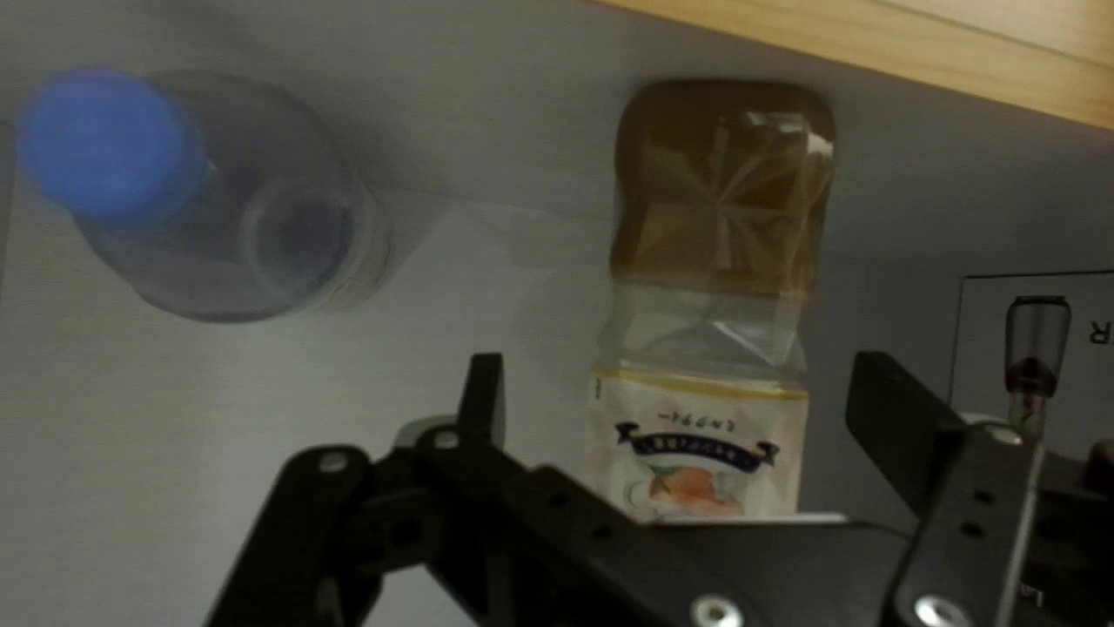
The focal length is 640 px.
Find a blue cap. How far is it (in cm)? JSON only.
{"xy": [112, 143], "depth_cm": 12.7}
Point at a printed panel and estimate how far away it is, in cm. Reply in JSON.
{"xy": [1040, 349], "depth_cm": 42.6}
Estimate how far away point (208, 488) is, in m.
0.36
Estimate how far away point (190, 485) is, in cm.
36.1
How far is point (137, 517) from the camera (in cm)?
35.5
